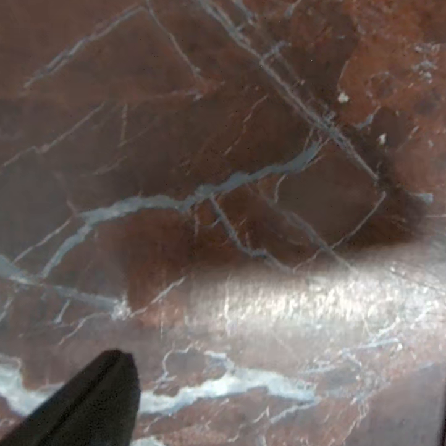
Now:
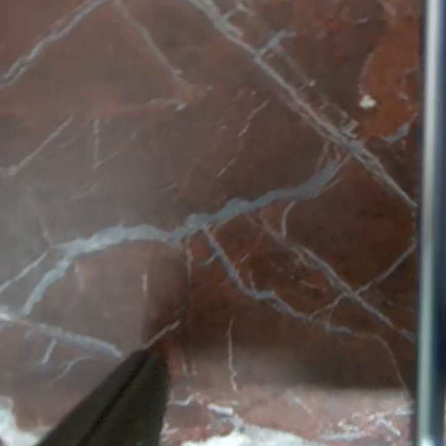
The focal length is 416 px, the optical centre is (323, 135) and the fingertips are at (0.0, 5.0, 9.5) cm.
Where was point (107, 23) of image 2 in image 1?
[140, 28]
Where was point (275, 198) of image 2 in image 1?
[270, 172]
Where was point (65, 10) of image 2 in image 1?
[106, 16]
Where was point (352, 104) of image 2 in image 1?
[332, 99]
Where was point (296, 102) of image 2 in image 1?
[290, 96]
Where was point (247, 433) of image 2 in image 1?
[237, 375]
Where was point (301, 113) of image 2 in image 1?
[293, 104]
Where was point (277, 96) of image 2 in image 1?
[275, 91]
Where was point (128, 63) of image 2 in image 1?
[156, 61]
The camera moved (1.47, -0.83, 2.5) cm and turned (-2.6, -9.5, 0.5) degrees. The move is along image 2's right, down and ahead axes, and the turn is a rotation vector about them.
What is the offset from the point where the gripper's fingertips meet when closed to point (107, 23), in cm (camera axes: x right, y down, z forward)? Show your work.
Same point in image 1: (140, 28)
Lens distortion: small
Corrected for the turn = (140, 28) rotated by (2.6, 9.5, -0.5) degrees = (215, 15)
Shift in x = 215 - 107 = 108 px
Pixels from centre = 215 - 323 = -108 px
Depth = (focal length * move right - pixels from centre * move ahead) / shift = (416 * 1.47 - (-108) * 2.5) / 108 = (611.52 - (-270)) / 108 = 881.52 / 108 = 8.2 cm
Right of the camera = (x - centre x) * depth / focal length = (107 - 323) * 8.2 / 416 = -4.3 cm
Down from the camera = (y - centre y) * depth / focal length = (23 - 135) * 8.2 / 416 = -2.2 cm
Offset = (right, down, depth) - fingertips = (-4.3, -2.2, 8.2) - (0.0, 5.0, 9.5) = (-4.3, -7.2, -1.3) cm
Between the fingers? no
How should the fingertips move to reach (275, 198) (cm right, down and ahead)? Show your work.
Same point in image 1: (270, 172)
Lens distortion: small
Corrected for the turn = (270, 172) rotated by (2.6, 9.5, -0.5) degrees = (340, 153)
Shift in x = 340 - 275 = 65 px
Pixels from centre = 340 - 323 = 17 px
Depth = (focal length * move right - pixels from centre * move ahead) / shift = (416 * 1.47 - 17 * 2.5) / 65 = (611.52 - 42.5) / 65 = 569.02 / 65 = 8.8 cm
Right of the camera = (x - centre x) * depth / focal length = (275 - 323) * 8.8 / 416 = -1.0 cm
Down from the camera = (y - centre y) * depth / focal length = (198 - 135) * 8.8 / 416 = 1.3 cm
Offset = (right, down, depth) - fingertips = (-1.0, 1.3, 8.8) - (0.0, 5.0, 9.5) = (-1.0, -3.7, -0.7) cm
Between the fingers? no
